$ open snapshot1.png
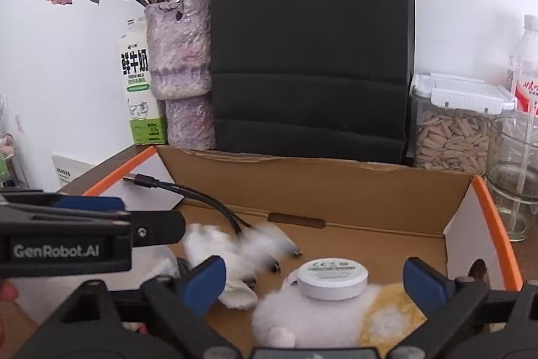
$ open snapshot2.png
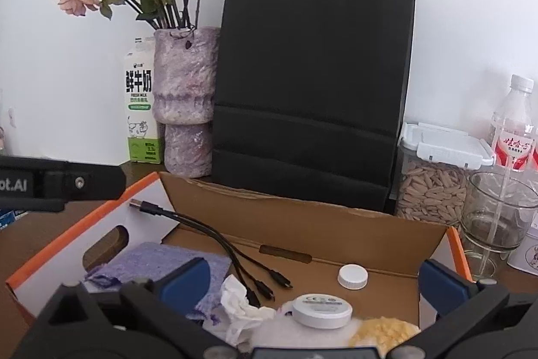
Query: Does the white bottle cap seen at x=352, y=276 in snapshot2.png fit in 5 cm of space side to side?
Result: Yes.
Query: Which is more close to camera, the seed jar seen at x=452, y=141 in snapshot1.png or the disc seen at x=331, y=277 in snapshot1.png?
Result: The disc.
